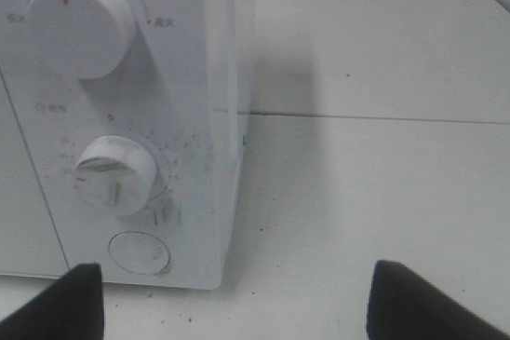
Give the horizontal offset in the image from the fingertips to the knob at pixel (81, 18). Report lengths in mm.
left: 55 millimetres

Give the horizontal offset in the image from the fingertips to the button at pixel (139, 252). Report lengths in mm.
left: 53 millimetres

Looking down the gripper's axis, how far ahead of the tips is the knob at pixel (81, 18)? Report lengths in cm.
approximately 8.1 centimetres

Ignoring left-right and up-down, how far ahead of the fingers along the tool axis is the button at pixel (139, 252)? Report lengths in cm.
approximately 13.6 centimetres

